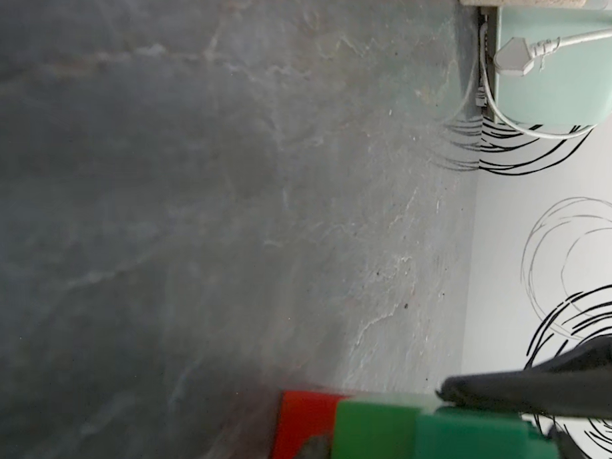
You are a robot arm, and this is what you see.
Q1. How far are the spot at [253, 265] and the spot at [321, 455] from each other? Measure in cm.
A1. I get 3.8 cm.

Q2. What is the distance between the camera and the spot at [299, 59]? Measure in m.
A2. About 0.107 m from the camera.

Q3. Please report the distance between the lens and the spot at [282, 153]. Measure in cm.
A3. The depth is 10.5 cm.

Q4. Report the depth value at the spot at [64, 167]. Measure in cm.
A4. 6.2 cm.

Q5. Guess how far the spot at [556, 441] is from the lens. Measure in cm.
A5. Approximately 7.8 cm.

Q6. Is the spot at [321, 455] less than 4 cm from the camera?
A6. no

